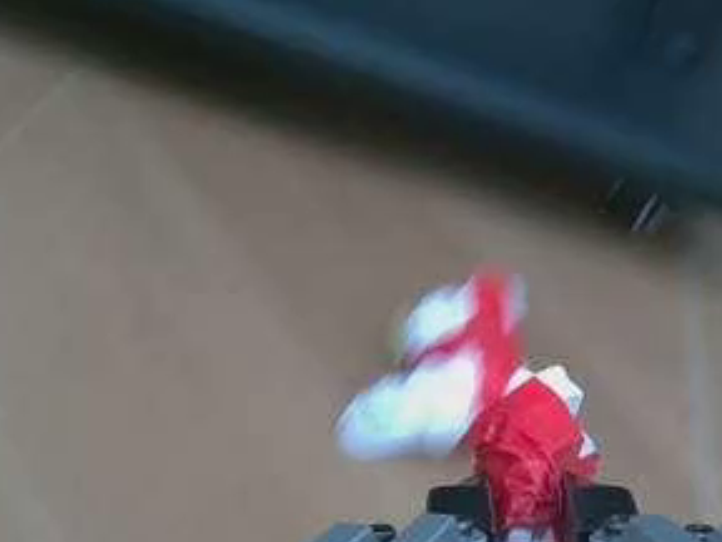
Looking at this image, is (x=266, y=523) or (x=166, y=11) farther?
(x=166, y=11)

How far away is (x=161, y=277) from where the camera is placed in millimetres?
537

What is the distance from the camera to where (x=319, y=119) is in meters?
0.700

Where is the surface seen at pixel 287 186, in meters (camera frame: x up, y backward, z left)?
(0.052, -0.629, 0.046)

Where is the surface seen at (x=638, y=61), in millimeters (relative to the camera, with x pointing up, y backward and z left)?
(140, -643, -185)

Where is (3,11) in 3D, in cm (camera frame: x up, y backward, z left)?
(17.4, -68.8, 23.7)

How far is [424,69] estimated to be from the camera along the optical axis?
56.8 centimetres

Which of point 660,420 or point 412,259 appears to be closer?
point 660,420

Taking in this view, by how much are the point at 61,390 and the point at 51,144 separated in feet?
0.642

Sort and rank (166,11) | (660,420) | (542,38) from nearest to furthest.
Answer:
(660,420) → (166,11) → (542,38)

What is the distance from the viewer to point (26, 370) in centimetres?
46.6

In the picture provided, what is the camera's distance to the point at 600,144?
567 mm

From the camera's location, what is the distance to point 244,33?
1.902 ft

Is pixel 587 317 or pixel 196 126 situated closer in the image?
pixel 587 317

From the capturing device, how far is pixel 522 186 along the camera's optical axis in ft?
2.267

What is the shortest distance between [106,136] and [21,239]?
0.111 metres

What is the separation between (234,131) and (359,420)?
25.5 centimetres

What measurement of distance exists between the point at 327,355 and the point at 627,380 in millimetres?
177

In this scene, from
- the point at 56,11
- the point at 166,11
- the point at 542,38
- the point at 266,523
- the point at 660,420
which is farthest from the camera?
the point at 56,11

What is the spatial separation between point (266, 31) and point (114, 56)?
0.157m

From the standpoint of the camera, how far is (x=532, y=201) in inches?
26.63

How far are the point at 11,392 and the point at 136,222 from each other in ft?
0.473

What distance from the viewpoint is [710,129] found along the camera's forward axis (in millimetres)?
592
